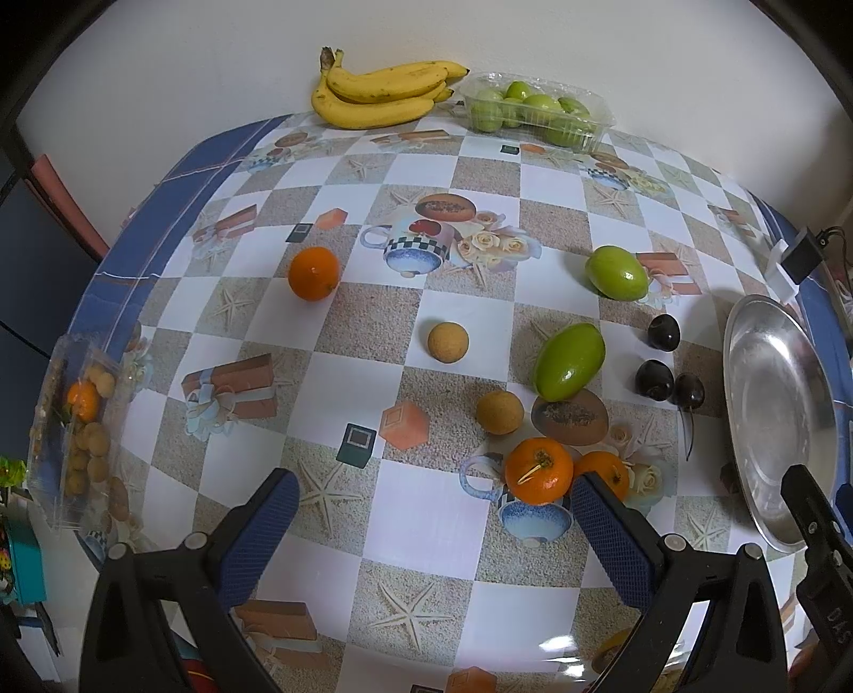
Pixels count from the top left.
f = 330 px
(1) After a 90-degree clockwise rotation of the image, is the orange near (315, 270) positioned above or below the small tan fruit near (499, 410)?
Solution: Above
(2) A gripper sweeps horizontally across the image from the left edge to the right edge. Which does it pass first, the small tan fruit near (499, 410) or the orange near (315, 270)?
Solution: The orange
